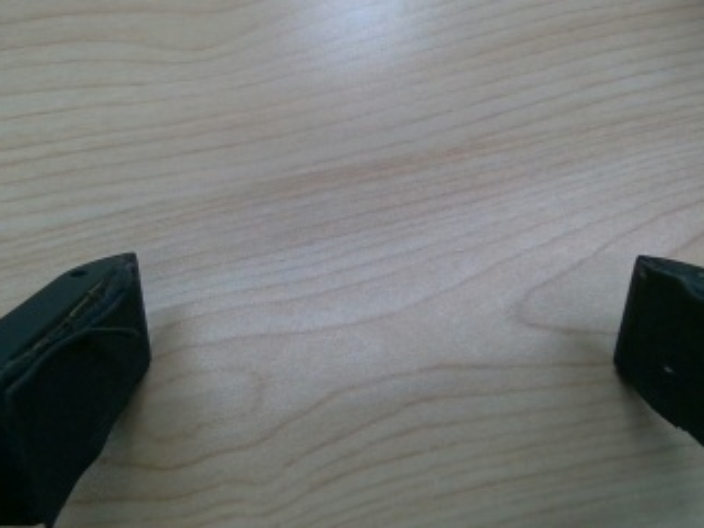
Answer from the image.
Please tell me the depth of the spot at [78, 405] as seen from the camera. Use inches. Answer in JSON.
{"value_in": 2.6}
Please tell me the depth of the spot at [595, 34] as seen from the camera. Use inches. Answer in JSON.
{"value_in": 5.3}
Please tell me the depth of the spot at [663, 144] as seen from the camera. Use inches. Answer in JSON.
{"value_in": 4.7}
